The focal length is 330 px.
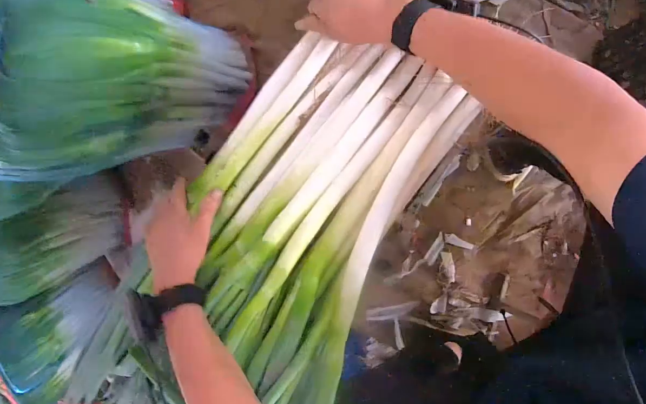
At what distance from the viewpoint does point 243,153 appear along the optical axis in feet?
1.373

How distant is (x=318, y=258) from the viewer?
1.288 ft

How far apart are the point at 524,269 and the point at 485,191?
0.225 metres

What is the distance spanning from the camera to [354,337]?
819 mm

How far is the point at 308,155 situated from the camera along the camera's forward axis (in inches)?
16.15

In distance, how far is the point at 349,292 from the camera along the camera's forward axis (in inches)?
14.90

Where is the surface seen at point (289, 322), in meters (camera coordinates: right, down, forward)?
(-0.044, 0.149, 0.391)

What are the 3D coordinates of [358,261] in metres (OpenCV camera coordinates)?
(0.040, 0.068, 0.374)

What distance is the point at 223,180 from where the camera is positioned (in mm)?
417

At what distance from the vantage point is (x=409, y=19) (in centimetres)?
27.8

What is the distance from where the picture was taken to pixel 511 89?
22.3 centimetres

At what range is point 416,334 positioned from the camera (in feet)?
2.484

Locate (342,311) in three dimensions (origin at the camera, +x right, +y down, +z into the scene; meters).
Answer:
(0.021, 0.130, 0.380)
